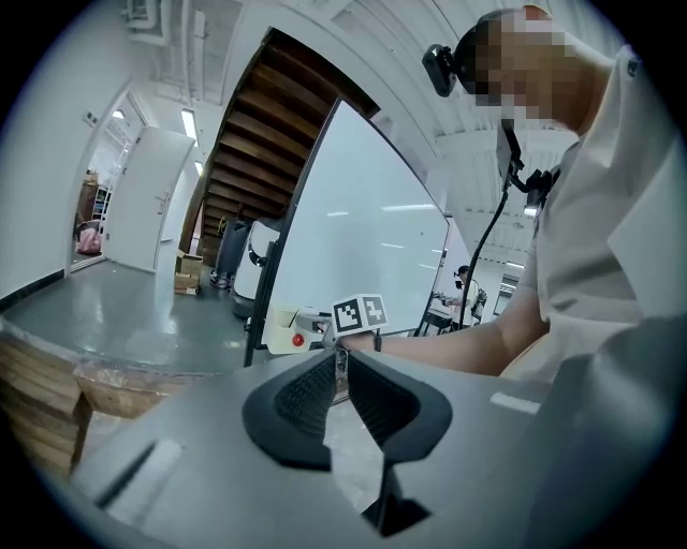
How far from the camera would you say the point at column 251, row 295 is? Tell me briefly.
148cm from the camera.

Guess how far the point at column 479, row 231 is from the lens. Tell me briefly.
About 310cm from the camera.

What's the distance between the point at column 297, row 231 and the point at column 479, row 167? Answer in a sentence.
My estimate is 257cm.

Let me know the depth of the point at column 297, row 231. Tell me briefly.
Maybe 44cm.

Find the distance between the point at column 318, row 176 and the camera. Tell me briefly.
Around 44cm.

